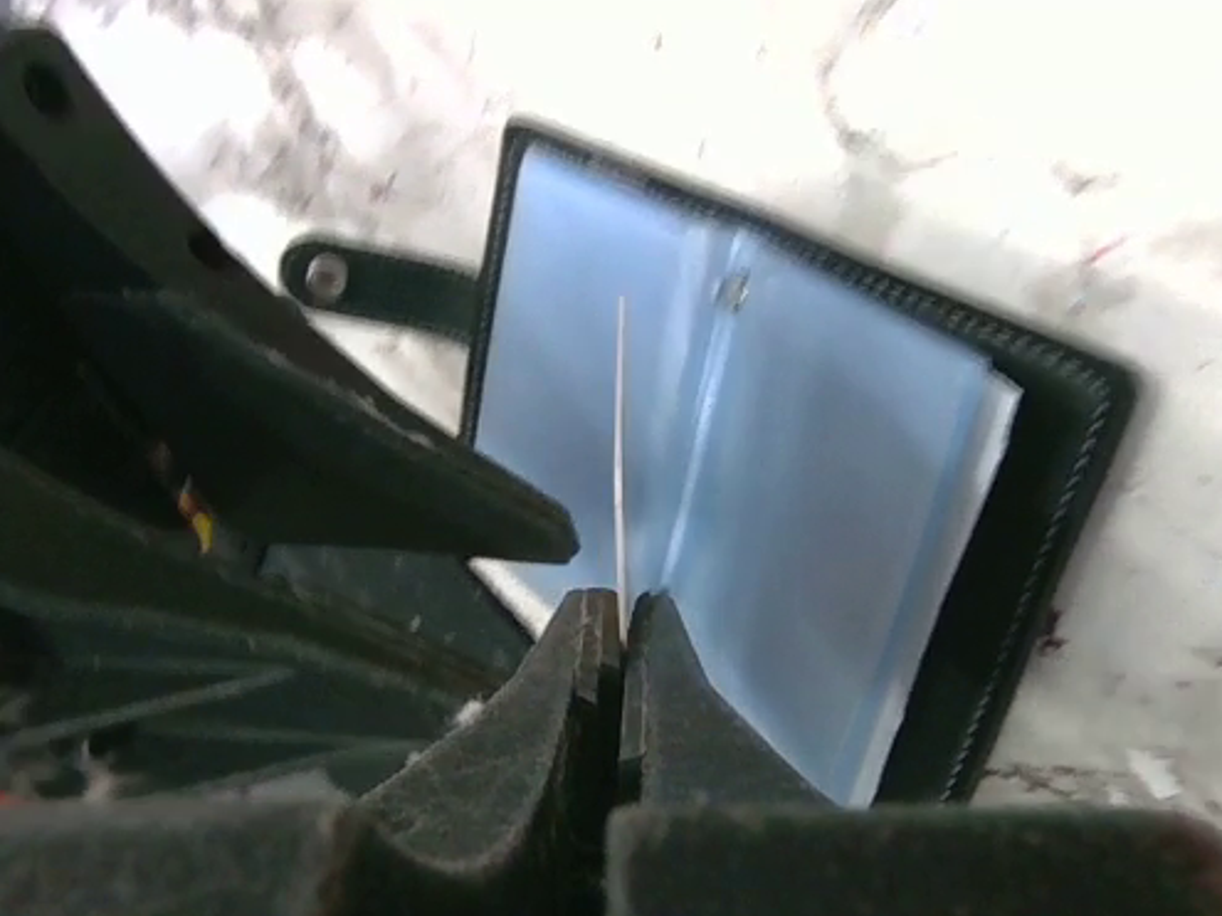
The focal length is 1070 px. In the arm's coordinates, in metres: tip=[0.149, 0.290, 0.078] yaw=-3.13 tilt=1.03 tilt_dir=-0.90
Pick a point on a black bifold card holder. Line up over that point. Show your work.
Black bifold card holder: pixel (847, 438)
Where the gripper would land: (834, 566)
Offset right in the picture ≈ 0.002 m
Offset up in the picture ≈ 0.022 m
Picture right, in the arm's axes = (cos(yaw), sin(yaw)) = (cos(-3.13), sin(-3.13)) = (-1.000, -0.012)
Picture up, in the arm's axes = (-sin(yaw), cos(yaw)) = (0.012, -1.000)
Move = offset right × picture right + offset up × picture up = 0.002 × (-1.000, -0.012) + 0.022 × (0.012, -1.000) = (-0.002, -0.022) m
New position = tip + move = (0.149, 0.290) + (-0.002, -0.022) = (0.147, 0.268) m
Distance to move = √((-0.002)² + (-0.022)²) = 0.022 m
Already lined up (within 0.02 m)? 0.022 ≥ 0.02, so no
